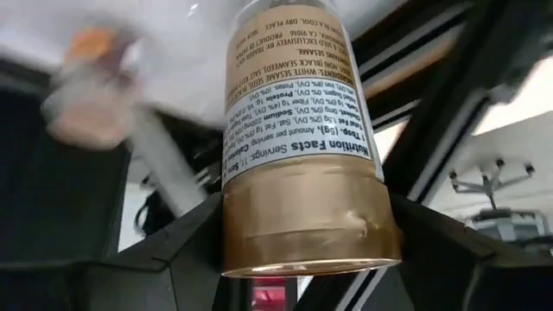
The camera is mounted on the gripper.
Question: The printed white label at <298, 147> relative to the end effector axis, up/down, as seen from the wrist camera?
(A) 1 in down
(B) 1 in up
Answer: (B) 1 in up

